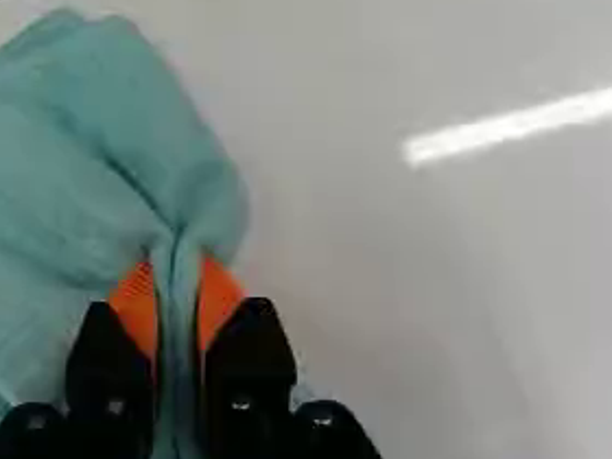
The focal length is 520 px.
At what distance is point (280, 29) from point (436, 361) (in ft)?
0.507

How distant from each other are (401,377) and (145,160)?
123 mm

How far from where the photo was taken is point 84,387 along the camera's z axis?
4.82 inches

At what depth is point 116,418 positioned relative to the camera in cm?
11.9

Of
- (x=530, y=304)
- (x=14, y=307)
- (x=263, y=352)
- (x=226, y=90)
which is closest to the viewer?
(x=263, y=352)

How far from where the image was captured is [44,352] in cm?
17.6

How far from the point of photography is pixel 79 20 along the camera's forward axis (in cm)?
22.5

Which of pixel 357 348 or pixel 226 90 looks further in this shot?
pixel 226 90

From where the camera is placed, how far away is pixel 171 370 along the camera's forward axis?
16.1 cm

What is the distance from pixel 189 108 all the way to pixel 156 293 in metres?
0.084

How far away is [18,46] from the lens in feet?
0.689

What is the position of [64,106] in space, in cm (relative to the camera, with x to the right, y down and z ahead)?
(-9.9, -5.1, 19.9)

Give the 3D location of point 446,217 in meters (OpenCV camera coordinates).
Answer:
(0.052, -0.005, 0.221)

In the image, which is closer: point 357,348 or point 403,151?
point 357,348

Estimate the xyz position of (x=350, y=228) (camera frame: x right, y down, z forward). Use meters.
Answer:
(0.016, -0.001, 0.218)

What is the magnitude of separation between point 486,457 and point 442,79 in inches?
5.68

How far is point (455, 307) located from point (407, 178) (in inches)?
2.05

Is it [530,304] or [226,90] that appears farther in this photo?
[226,90]

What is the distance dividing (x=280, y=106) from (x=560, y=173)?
0.110 m

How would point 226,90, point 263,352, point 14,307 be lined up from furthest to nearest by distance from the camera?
point 226,90 > point 14,307 > point 263,352

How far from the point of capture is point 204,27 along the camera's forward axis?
0.242 m

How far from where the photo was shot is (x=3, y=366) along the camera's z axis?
0.570 ft

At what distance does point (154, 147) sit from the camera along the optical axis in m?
0.198
